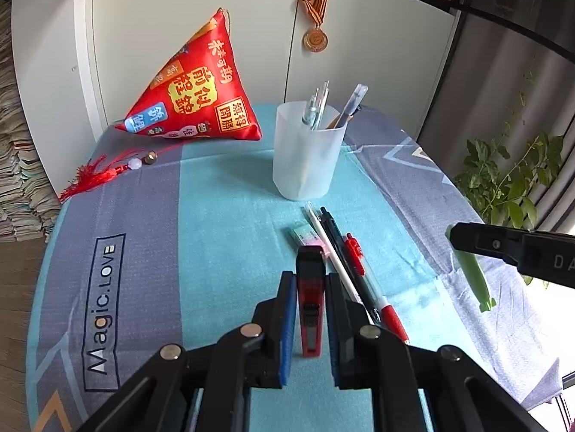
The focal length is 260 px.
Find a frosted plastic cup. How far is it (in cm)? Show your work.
Location: (307, 154)
Opposite edges: (274, 148), (338, 154)
Span in the image = √((338 − 274)² + (154 − 148)²) = 64 px
True span ≈ 7.0 cm
Depth = focal length × true span / span in the image = 260 × 7.0 / 64 = 28.4 cm
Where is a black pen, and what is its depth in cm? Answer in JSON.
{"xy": [328, 222], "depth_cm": 28.4}
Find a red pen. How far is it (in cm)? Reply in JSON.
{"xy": [388, 314], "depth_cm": 21.1}
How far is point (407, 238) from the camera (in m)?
0.291
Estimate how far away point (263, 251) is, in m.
0.249
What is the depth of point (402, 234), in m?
0.294
